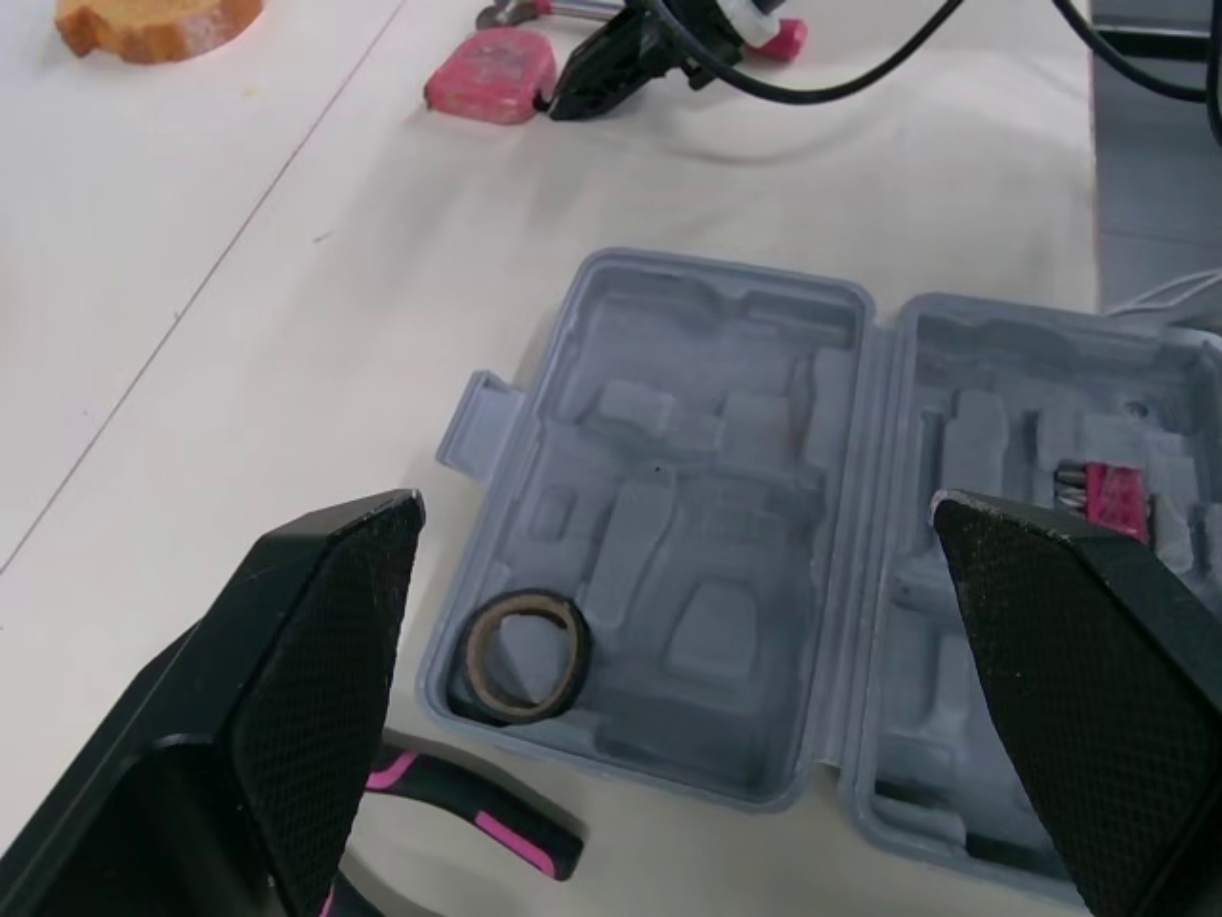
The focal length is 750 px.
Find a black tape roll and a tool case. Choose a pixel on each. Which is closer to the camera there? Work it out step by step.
Black tape roll: at (489, 705), depth ≈ 22.9 cm
Tool case: at (728, 449), depth ≈ 27.2 cm
Depths: 22.9 < 27.2
Answer: black tape roll
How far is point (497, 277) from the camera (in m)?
0.341
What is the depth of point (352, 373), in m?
0.321
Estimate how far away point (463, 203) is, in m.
0.371
